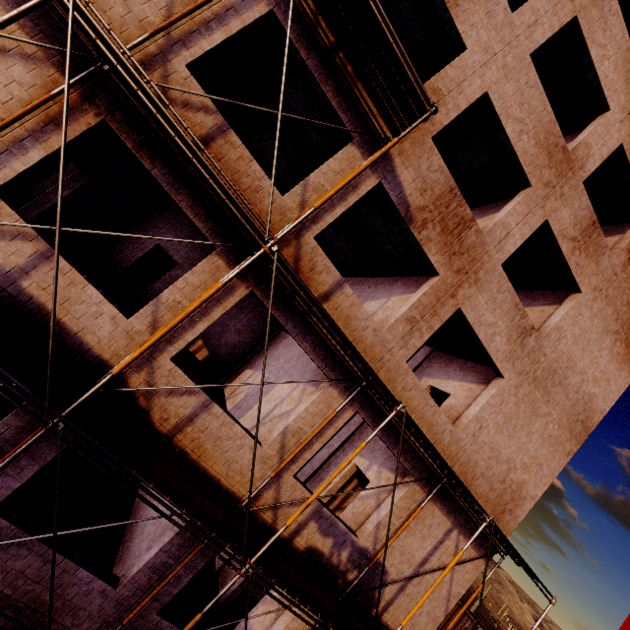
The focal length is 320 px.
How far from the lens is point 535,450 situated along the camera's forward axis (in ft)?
33.7

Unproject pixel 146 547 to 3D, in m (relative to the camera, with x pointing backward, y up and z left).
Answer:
(-7.88, -5.82, 4.22)

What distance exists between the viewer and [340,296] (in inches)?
295

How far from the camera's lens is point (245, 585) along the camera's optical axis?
1043 cm

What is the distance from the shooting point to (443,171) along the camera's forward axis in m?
8.04

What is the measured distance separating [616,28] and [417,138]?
26.4ft

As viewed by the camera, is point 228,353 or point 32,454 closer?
point 32,454

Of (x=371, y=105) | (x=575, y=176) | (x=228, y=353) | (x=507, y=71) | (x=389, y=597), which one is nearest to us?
(x=371, y=105)

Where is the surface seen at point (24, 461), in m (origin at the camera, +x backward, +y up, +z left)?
(-5.80, -2.69, 5.35)

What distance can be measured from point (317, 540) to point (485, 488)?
5.51m

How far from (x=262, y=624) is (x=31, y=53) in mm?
13825

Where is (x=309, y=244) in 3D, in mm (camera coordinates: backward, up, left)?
(-7109, 1589, 122)

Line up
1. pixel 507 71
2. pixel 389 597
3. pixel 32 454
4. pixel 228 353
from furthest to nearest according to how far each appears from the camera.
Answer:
1. pixel 228 353
2. pixel 389 597
3. pixel 507 71
4. pixel 32 454

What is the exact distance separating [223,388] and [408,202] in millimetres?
10802

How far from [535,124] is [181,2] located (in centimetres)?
917

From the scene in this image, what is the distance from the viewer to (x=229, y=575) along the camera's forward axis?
10883 mm

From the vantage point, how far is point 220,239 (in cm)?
649

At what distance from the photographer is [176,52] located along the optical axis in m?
5.89

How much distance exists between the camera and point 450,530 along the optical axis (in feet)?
30.9

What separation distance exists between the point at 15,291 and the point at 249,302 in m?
9.48

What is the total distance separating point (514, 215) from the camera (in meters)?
8.95

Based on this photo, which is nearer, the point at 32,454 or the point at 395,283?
the point at 32,454

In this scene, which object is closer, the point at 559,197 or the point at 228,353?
the point at 559,197
